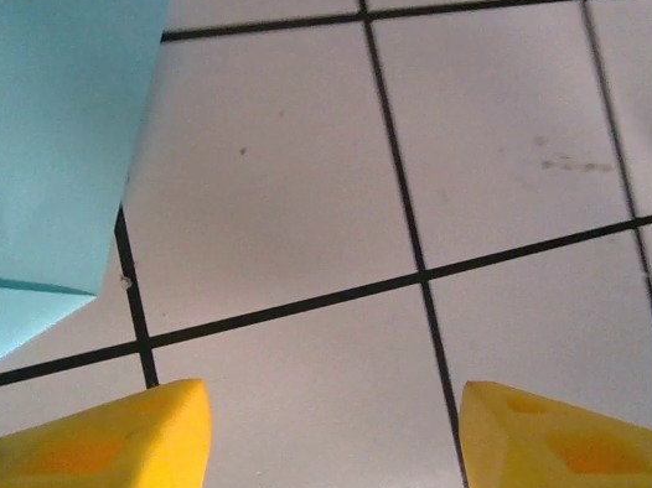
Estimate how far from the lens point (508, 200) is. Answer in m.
Maybe 0.192 meters.

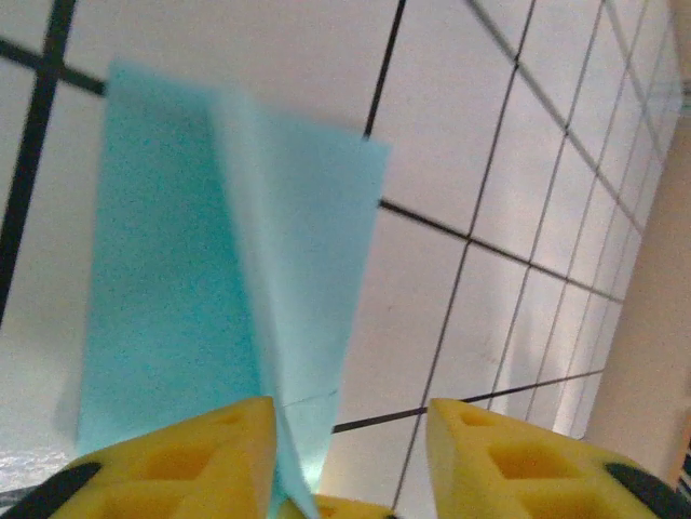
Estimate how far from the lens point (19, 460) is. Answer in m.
Maybe 0.102 meters.

